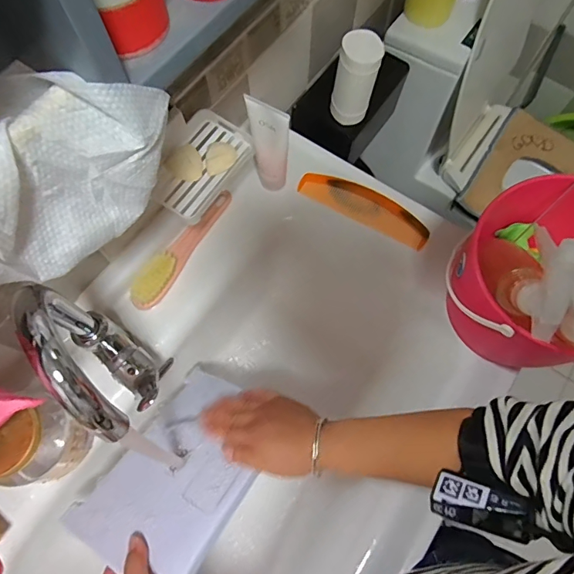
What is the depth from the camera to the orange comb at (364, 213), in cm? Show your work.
Edges: (303, 175), (429, 237)
Real size across the line of sight: about 20.0 cm
Size in pixels = sqrt((429 - 303)^2 + (237 - 175)^2) = 140 px
Focal length: about 430 px
Depth = focal length * real size / size in pixels = 430 * 20.0 / 140 = 61.4 cm
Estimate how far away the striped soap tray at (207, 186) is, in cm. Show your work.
Edges: (230, 123), (170, 211)
Real size across the line of sight: about 12.4 cm
Size in pixels = sqrt((230 - 170)^2 + (211 - 123)^2) = 107 px
Depth = focal length * real size / size in pixels = 430 * 12.4 / 107 = 49.8 cm
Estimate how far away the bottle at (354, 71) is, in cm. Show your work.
Edges: (366, 29), (347, 126)
Real size across the line of sight: about 15.3 cm
Size in pixels = sqrt((366 - 347)^2 + (126 - 29)^2) = 99 px
Depth = focal length * real size / size in pixels = 430 * 15.3 / 99 = 66.5 cm
